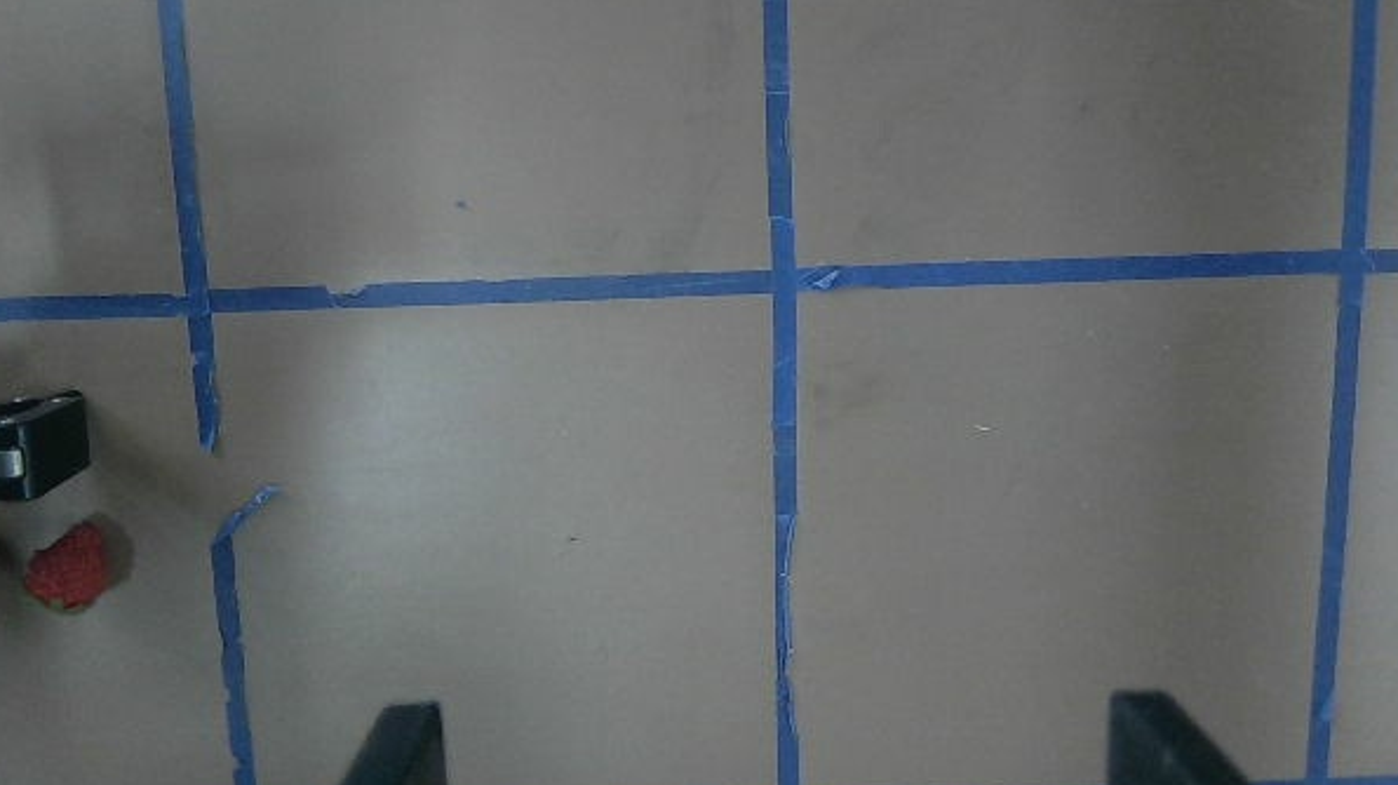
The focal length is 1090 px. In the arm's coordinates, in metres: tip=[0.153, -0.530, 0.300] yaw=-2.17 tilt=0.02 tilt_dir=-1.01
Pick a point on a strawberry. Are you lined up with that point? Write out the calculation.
Strawberry: at (64, 574)
Going straight down, the gripper lands at: (719, 404)
Offset right in the picture ≈ -0.270 m
Offset up in the picture ≈ -0.060 m
Picture right, in the arm's axes = (cos(yaw), sin(yaw)) = (cos(-2.17), sin(-2.17)) = (-0.564, -0.826)
Picture up, in the arm's axes = (-sin(yaw), cos(yaw)) = (0.826, -0.564)
Move = offset right × picture right + offset up × picture up = -0.270 × (-0.564, -0.826) + (-0.060) × (0.826, -0.564) = (0.103, 0.257) m
Goal = tip + move = (0.153, -0.530) + (0.103, 0.257) = (0.256, -0.273) m
Length of the move = √(0.103² + 0.257²) = 0.277 m
Lined up (within 0.02 m)? 0.277 ≥ 0.02, so no
